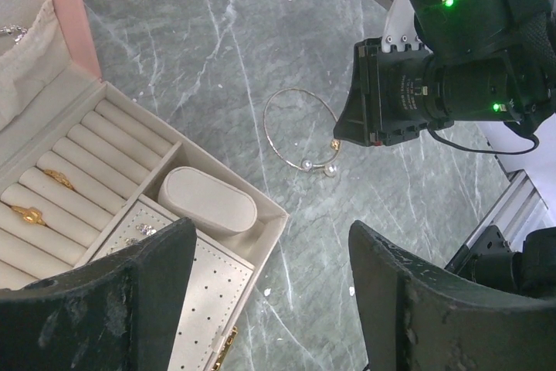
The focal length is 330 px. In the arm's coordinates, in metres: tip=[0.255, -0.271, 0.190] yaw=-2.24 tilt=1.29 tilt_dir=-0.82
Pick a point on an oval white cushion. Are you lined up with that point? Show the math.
Oval white cushion: pixel (195, 195)
Where the gripper would land if lowered straight down: (206, 257)
Error right in the image: about -0.014 m
Error up in the image: about 0.042 m
Image right, in the arm's axes = (cos(yaw), sin(yaw)) = (cos(-2.24), sin(-2.24)) = (-0.620, -0.784)
Image up, in the arm's axes = (-sin(yaw), cos(yaw)) = (0.784, -0.620)
Move = error right * image right + error up * image up = -0.014 * (-0.620, -0.784) + 0.042 * (0.784, -0.620) = (0.042, -0.015) m
Goal = tip + move = (0.255, -0.271) + (0.042, -0.015) = (0.297, -0.286) m
Length of the move = sqrt(0.042^2 + (-0.015)^2) = 0.045 m
Lined up (within 0.02 m)? 0.045 >= 0.02, so no
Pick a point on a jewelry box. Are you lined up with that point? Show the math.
Jewelry box: pixel (82, 174)
Where the gripper would land if lowered straight down: (206, 257)
Error right in the image: about -0.087 m
Error up in the image: about 0.049 m
Image right, in the arm's axes = (cos(yaw), sin(yaw)) = (cos(-2.24), sin(-2.24)) = (-0.620, -0.784)
Image up, in the arm's axes = (-sin(yaw), cos(yaw)) = (0.784, -0.620)
Move = error right * image right + error up * image up = -0.087 * (-0.620, -0.784) + 0.049 * (0.784, -0.620) = (0.092, 0.038) m
Goal = tip + move = (0.255, -0.271) + (0.092, 0.038) = (0.347, -0.233) m
Length of the move = sqrt(0.092^2 + 0.038^2) = 0.100 m
Lined up (within 0.02 m)? 0.100 >= 0.02, so no
